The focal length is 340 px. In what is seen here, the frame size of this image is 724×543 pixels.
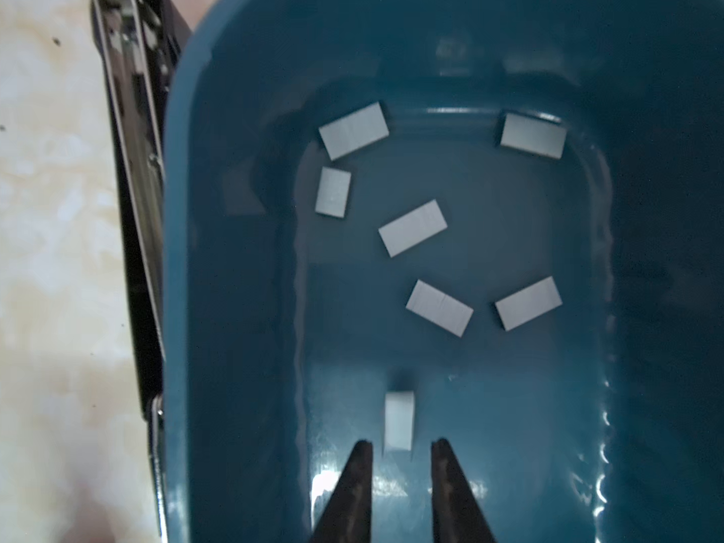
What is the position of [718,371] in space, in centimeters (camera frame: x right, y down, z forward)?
(12.1, 3.2, 10.1)

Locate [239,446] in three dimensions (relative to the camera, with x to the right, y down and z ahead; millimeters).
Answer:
(-37, 51, 111)

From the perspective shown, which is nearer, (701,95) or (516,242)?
(701,95)

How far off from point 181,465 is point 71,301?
11.0 cm

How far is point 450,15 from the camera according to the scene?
9.9cm

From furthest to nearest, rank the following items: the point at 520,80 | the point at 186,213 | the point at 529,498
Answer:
the point at 529,498
the point at 520,80
the point at 186,213

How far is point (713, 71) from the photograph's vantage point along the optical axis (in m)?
0.087

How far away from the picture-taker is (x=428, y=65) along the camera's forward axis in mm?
121

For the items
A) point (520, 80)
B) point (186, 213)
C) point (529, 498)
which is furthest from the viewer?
point (529, 498)

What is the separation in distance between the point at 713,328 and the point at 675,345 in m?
0.017

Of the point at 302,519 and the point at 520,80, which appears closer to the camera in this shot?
the point at 520,80

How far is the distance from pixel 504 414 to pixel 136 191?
16.5 cm

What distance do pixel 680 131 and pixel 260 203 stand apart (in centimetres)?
14.5

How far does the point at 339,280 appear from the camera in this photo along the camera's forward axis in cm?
14.4

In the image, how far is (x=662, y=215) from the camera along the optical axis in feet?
0.386

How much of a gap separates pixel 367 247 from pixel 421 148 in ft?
0.148

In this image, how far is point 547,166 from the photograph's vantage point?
0.136 metres

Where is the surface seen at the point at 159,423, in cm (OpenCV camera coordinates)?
(-7.0, 5.0, 12.8)

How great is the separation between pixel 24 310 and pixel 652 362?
26.4 cm

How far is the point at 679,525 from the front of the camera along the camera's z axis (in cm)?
11.4

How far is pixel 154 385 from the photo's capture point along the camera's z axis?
12.9 cm

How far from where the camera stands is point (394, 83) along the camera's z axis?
0.131 metres

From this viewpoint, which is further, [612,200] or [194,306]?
[612,200]
